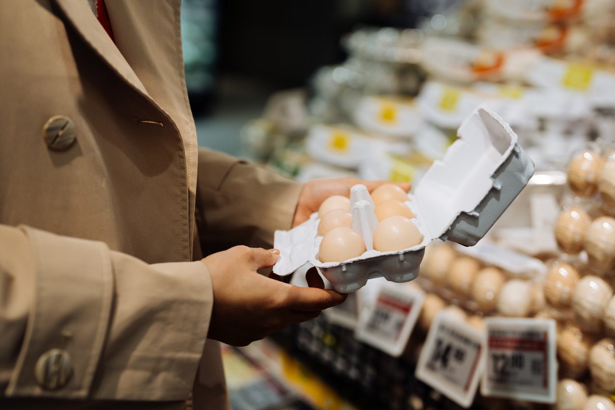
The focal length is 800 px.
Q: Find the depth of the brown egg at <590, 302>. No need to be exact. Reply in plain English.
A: I'd say 80 centimeters.
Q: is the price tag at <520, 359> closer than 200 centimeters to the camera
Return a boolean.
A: True
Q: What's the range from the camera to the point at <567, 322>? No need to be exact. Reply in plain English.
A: It's roughly 87 centimeters from the lens.
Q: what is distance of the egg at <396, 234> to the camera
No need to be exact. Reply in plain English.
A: It's 69 centimeters away.
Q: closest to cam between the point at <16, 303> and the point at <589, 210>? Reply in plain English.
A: The point at <16, 303>.
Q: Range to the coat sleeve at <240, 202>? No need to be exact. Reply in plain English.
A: 85 centimeters, roughly.
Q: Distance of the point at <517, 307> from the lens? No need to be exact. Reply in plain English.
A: It's roughly 89 centimeters from the lens.
